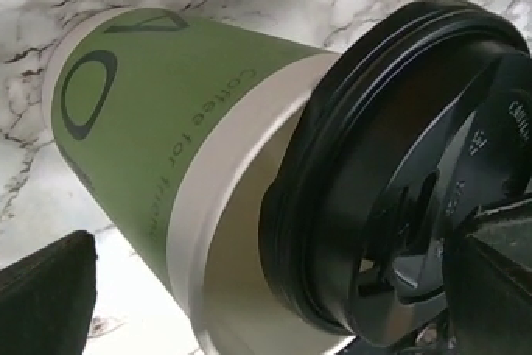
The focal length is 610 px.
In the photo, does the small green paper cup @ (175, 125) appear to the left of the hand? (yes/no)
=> yes
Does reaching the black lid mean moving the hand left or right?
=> right
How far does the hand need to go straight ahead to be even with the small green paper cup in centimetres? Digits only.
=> 2
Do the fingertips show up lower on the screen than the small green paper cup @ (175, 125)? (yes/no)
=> yes
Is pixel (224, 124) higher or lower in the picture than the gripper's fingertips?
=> higher
